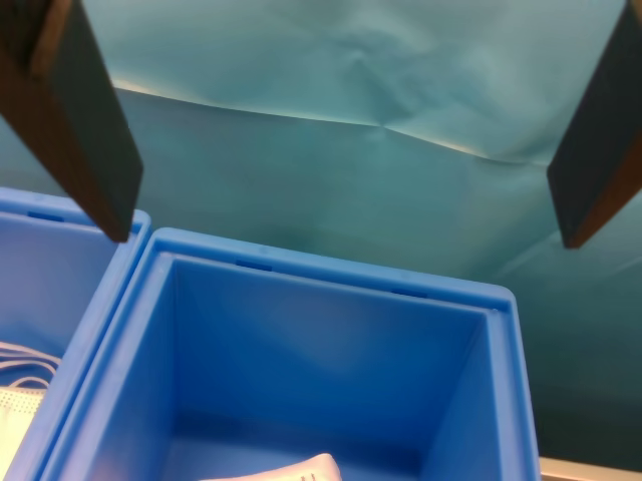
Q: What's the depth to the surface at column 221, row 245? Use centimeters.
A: Maybe 25 centimeters.
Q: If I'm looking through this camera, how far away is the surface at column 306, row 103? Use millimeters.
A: I'd estimate 373 millimeters.
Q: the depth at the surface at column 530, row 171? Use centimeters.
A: Maybe 40 centimeters.
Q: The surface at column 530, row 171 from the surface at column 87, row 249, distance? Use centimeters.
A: roughly 27 centimeters
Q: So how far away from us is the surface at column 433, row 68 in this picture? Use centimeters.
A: 35 centimeters.
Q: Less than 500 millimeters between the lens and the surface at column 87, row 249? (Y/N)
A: Y.
